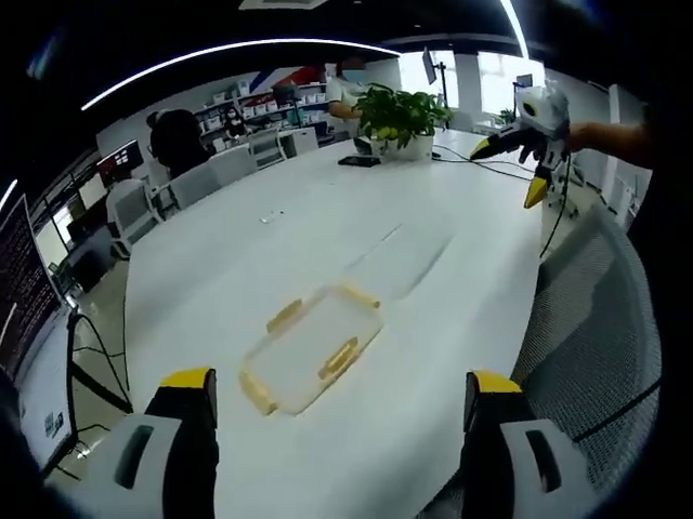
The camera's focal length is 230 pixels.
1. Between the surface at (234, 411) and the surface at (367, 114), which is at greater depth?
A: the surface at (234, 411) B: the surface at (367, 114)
B
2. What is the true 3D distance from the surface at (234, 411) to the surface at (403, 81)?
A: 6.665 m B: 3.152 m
A
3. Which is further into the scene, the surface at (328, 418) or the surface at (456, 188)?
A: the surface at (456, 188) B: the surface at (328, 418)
A
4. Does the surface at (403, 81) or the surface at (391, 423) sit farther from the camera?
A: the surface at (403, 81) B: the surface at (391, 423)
A
